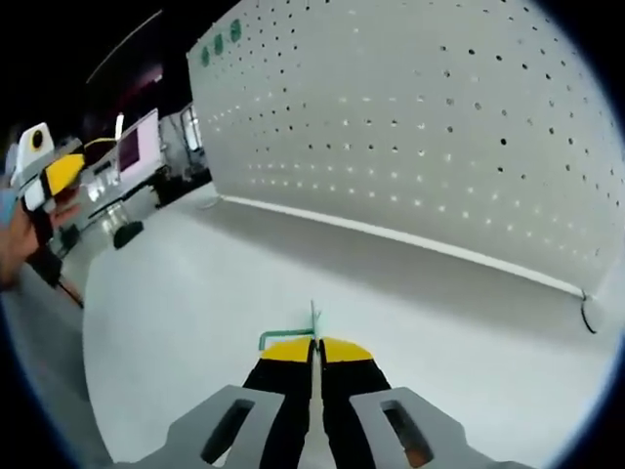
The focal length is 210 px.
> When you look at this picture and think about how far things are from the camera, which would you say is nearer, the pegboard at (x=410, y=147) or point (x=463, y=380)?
point (x=463, y=380)
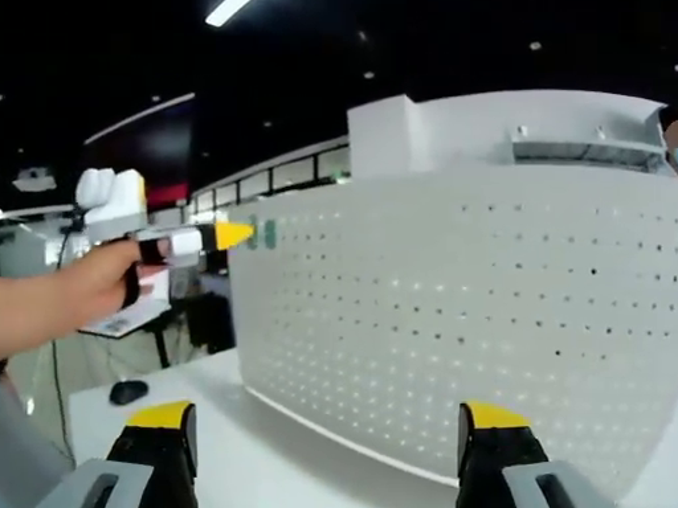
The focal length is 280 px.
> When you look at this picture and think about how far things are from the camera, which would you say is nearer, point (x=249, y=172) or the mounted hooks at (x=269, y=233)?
the mounted hooks at (x=269, y=233)
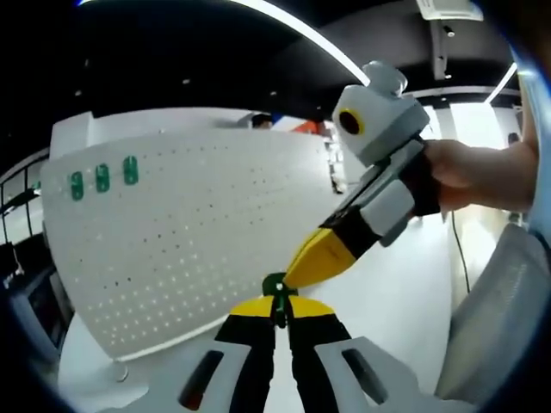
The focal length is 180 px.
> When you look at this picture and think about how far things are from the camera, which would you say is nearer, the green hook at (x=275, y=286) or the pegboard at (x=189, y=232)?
the green hook
